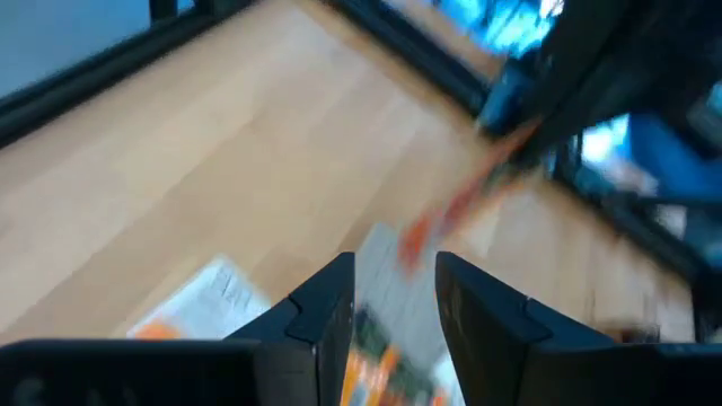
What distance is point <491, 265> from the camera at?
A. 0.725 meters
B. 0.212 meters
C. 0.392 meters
C
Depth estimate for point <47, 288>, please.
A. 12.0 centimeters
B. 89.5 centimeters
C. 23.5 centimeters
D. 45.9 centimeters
C
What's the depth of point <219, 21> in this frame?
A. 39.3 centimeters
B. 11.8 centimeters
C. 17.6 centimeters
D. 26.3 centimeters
A
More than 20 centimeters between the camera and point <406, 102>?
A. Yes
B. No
A
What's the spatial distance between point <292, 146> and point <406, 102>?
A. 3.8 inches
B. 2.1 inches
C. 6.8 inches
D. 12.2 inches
C
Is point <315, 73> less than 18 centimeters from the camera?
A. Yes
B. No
B
